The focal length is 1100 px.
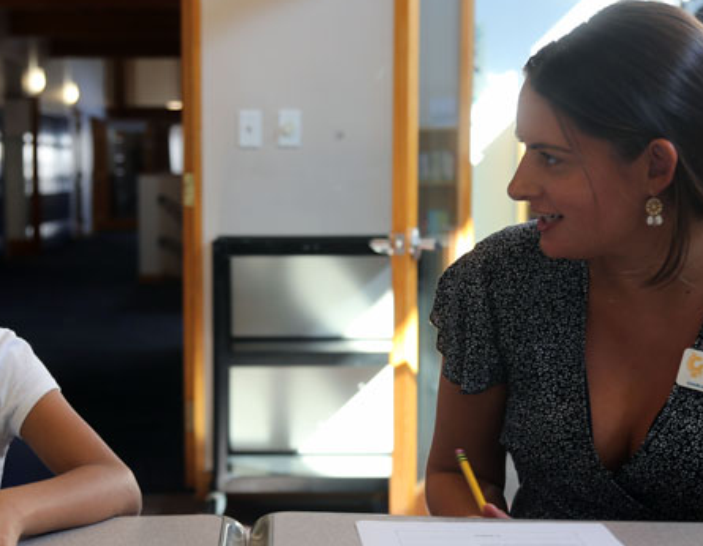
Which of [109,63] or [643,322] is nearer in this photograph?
[643,322]

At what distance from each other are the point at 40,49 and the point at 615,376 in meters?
14.9

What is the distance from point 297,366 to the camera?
383cm

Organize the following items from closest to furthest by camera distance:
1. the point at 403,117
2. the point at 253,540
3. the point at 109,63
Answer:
the point at 253,540
the point at 403,117
the point at 109,63

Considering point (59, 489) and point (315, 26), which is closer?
point (59, 489)

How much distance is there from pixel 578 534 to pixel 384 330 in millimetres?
2748

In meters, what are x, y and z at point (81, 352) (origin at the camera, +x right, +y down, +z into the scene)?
(-1.71, 0.50, 6.83)

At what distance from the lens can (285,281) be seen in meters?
3.93

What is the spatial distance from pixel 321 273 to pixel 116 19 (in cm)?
977

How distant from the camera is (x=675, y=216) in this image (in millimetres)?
1458

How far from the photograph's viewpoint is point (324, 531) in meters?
1.17

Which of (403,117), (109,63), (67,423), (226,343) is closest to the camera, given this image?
(67,423)

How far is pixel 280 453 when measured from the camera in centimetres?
389

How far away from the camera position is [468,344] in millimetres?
1547

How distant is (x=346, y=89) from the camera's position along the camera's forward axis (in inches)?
153

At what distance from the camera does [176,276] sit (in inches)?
441

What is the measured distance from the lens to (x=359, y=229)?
3.93 meters

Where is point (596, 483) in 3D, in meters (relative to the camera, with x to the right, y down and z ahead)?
(0.31, 0.27, 1.41)

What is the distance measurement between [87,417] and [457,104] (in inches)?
102

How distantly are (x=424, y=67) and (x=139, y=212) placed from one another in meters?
7.76

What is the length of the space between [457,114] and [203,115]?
3.16ft

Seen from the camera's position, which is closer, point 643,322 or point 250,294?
point 643,322

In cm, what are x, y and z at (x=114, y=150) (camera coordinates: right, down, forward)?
(-441, -228, 2027)
